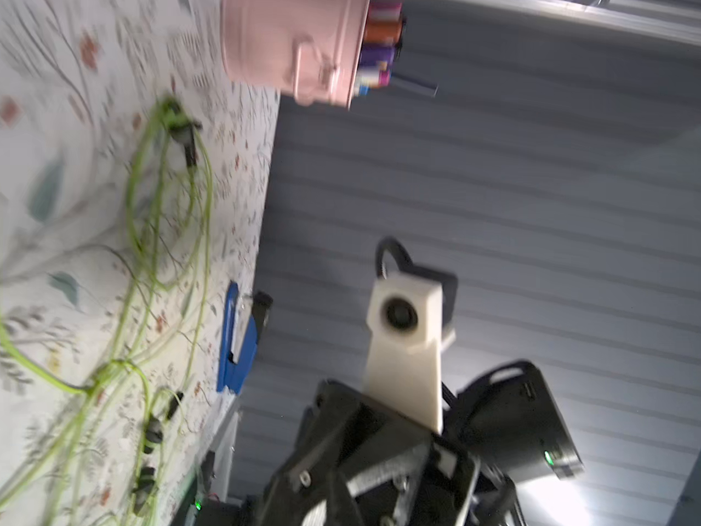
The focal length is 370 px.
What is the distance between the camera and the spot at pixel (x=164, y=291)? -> ~26.9 cm
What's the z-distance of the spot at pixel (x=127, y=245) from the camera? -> ~20.5 cm
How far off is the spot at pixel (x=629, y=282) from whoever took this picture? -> ~74.4 cm
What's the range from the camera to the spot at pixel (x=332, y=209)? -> ~69.1 cm
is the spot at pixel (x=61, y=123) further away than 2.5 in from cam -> yes
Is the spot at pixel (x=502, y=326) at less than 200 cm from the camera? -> yes
